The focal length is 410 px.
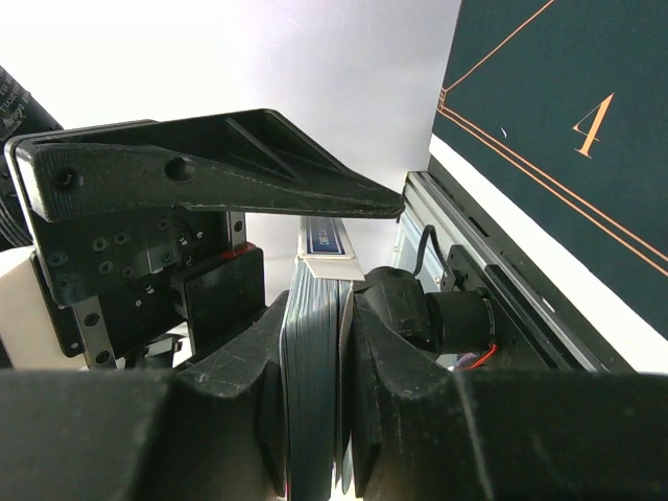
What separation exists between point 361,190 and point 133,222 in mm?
90

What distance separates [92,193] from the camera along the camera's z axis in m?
0.129

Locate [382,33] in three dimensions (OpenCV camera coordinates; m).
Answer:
(0.065, -0.275, 0.523)

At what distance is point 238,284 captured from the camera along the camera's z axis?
21.7 cm

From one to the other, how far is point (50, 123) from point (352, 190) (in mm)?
152

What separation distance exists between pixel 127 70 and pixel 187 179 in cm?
46.0

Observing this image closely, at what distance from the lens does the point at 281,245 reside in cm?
68.5

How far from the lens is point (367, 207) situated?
0.494 feet

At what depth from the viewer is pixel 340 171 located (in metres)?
0.166

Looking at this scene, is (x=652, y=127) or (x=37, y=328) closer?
(x=37, y=328)

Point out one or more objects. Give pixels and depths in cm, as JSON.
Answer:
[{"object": "pack", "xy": [314, 356], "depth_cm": 9.3}]

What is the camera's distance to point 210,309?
206 mm

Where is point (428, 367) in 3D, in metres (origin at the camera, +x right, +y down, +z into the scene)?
(0.019, 0.023, 0.080)

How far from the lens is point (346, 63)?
0.536 metres

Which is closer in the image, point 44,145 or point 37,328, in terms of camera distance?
point 44,145

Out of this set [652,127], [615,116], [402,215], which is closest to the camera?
[652,127]

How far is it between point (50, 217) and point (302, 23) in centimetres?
46.8

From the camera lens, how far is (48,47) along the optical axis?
475 millimetres
